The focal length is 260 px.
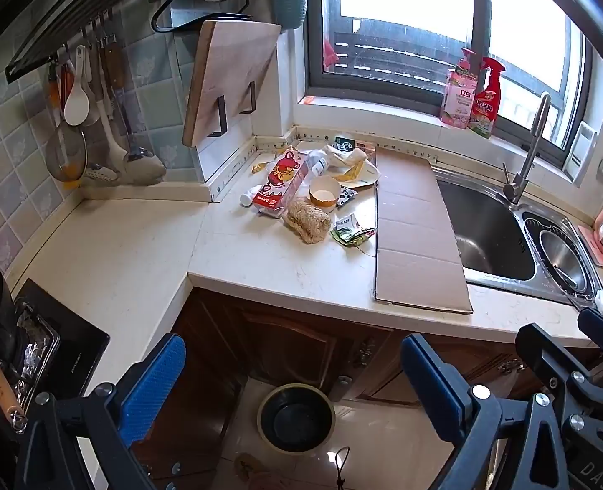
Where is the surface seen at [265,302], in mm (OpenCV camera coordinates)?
(-55, 88, 388)

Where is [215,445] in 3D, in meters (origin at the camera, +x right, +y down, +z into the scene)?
(-0.280, 0.663, 0.629)

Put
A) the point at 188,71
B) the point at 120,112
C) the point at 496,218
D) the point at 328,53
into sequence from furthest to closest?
1. the point at 328,53
2. the point at 496,218
3. the point at 120,112
4. the point at 188,71

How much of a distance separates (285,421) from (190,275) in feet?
2.477

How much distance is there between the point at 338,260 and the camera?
1.324 ft

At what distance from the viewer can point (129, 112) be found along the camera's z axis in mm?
385

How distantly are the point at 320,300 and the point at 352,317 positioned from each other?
0.056 metres

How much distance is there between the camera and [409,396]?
684mm

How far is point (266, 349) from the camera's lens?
0.592 m

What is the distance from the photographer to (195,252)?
0.420 m

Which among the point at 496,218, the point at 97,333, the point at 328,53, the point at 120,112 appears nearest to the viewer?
the point at 97,333

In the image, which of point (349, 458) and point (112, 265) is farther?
point (349, 458)

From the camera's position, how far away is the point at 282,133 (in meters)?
0.663

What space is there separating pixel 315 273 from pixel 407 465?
0.933m

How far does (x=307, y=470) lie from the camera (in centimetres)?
67.3

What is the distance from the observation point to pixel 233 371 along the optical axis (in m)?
0.743

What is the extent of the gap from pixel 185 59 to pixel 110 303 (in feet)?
1.418

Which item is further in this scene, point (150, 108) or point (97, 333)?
point (150, 108)

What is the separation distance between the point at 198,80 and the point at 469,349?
0.650m

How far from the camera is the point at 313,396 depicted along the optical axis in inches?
28.84

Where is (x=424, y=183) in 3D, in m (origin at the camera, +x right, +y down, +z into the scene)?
(0.299, -0.152, 0.565)

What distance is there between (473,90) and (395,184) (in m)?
0.436

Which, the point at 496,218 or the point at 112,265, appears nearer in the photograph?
the point at 112,265
